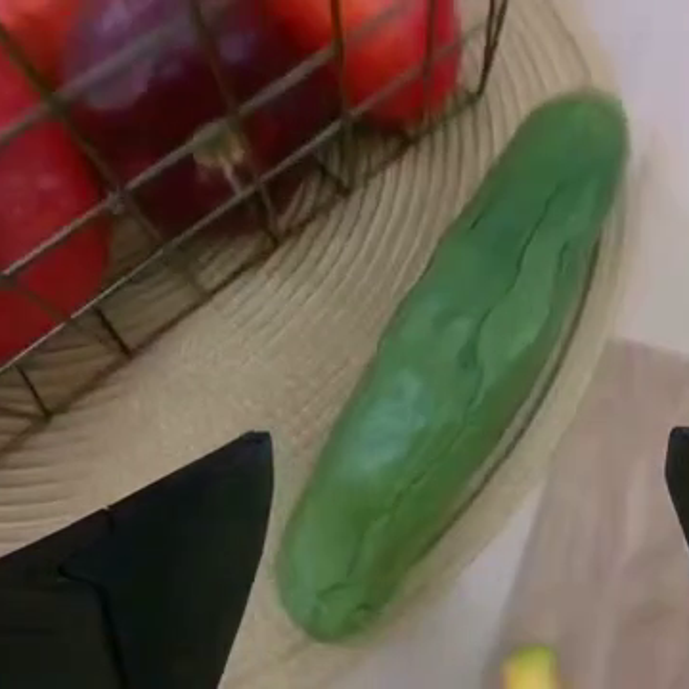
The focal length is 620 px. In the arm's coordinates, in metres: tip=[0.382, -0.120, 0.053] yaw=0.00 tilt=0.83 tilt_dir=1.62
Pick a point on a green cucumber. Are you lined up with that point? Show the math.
Green cucumber: pixel (454, 364)
Going straight down, the gripper lands at: (466, 523)
Gap right in the image ≈ -0.002 m
Gap up in the image ≈ 0.029 m
Image right, in the arm's axes = (cos(yaw), sin(yaw)) = (cos(0.00), sin(0.00)) = (1.000, 0.000)
Image up, in the arm's axes = (-sin(yaw), cos(yaw)) = (0.000, 1.000)
Move = gap right × image right + gap up × image up = -0.002 × (1.000, 0.000) + 0.029 × (0.000, 1.000) = (-0.002, 0.029) m
Goal = tip + move = (0.382, -0.120) + (-0.002, 0.029) = (0.380, -0.091) m
Distance to move = √((-0.002)² + 0.029²) = 0.029 m
Lined up (within 0.02 m)? 0.029 ≥ 0.02, so no
